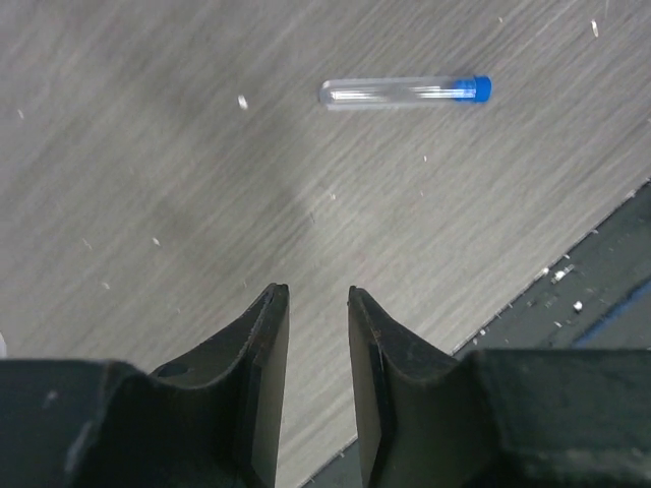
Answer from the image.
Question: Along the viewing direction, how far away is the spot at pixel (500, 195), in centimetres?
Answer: 22.4 centimetres

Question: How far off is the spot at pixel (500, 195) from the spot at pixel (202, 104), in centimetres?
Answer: 16.5 centimetres

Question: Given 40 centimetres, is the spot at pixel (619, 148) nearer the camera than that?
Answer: yep

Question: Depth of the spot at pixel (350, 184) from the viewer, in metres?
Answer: 0.207 metres

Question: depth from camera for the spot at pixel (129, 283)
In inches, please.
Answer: 8.0 inches

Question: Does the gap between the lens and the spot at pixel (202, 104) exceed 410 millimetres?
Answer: nope

